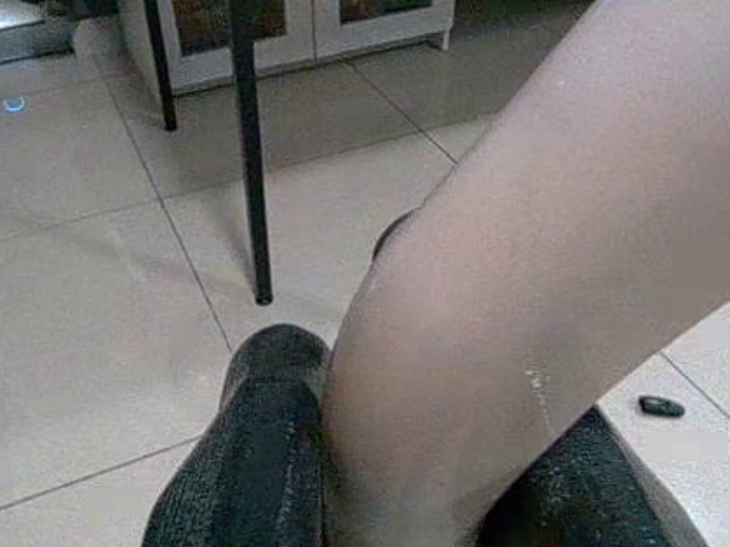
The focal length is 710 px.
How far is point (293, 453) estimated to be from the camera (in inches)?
2.47

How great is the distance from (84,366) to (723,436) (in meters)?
0.795

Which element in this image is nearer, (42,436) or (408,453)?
(408,453)

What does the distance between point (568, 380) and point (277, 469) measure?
0.085 feet

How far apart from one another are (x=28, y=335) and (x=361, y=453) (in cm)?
98.4

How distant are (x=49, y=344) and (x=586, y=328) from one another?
38.46 inches

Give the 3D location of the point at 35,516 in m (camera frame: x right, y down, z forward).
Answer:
(-0.366, 0.270, 0.752)

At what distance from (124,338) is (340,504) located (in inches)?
36.21

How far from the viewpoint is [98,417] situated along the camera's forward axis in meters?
0.845

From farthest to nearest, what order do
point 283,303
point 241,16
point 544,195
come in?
point 283,303 → point 241,16 → point 544,195

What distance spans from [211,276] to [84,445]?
309 millimetres

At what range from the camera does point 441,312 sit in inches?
2.29

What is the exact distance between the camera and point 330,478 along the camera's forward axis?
0.073 m

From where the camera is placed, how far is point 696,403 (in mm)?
867

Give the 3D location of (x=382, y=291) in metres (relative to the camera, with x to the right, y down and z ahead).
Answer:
(0.001, 0.002, 0.063)

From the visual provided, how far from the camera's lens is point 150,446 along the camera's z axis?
81.7cm

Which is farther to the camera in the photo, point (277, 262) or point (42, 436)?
point (277, 262)

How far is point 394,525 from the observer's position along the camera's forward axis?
2.78 inches

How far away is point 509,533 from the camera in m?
0.066

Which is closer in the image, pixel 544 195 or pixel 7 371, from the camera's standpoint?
pixel 544 195

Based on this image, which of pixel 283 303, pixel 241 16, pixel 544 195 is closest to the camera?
pixel 544 195

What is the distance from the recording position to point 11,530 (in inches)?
29.14

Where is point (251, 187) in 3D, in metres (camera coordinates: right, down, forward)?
(-0.141, -0.106, 0.873)
